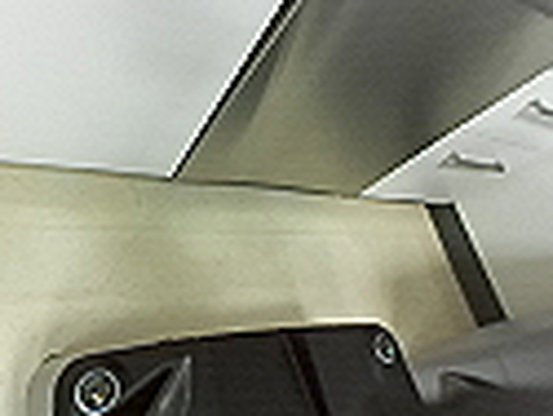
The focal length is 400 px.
Work out whether point (x=90, y=276) or point (x=307, y=373) is the more distant one.
point (x=90, y=276)
Estimate how far from the lens point (x=413, y=312) is. Use cm. Leave out the unit.
133.0
What's the spatial distance between point (x=413, y=312) and point (x=307, y=373)? Use cm. Leave out the unit.
72.6
Give me the range from the camera to point (x=280, y=24). Use cm. Leave out the unit.
60.6
Need depth of point (x=510, y=245) from the camera. Use cm. Leave out the unit.
142.3
